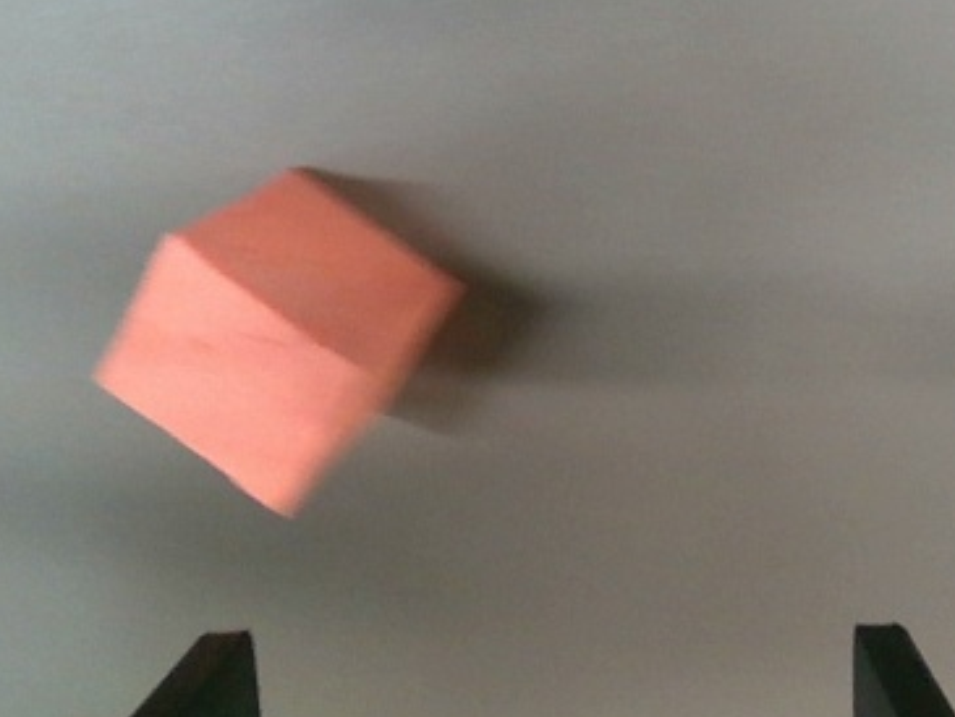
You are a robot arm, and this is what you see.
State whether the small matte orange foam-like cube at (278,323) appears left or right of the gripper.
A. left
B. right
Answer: A
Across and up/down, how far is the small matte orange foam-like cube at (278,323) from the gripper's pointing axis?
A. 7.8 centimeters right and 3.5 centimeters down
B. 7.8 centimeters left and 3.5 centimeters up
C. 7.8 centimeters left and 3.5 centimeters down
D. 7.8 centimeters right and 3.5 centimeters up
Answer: B
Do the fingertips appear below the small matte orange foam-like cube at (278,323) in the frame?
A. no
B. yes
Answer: B
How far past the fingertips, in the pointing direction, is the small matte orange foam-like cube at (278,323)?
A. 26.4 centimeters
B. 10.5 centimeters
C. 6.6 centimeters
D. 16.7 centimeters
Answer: B
